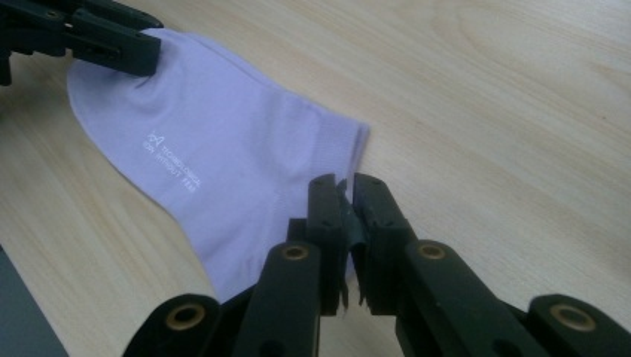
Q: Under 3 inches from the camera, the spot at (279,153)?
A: No.
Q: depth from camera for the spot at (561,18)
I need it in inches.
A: I'd estimate 6.4 inches.
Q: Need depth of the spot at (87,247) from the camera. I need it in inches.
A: The spot at (87,247) sits about 6.5 inches away.
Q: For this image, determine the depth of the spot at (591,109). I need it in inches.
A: Roughly 5.6 inches from the viewpoint.
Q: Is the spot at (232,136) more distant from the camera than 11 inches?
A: No.
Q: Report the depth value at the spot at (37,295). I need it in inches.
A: Approximately 6.4 inches.
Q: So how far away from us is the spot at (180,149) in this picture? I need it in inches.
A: Its depth is about 6.7 inches.
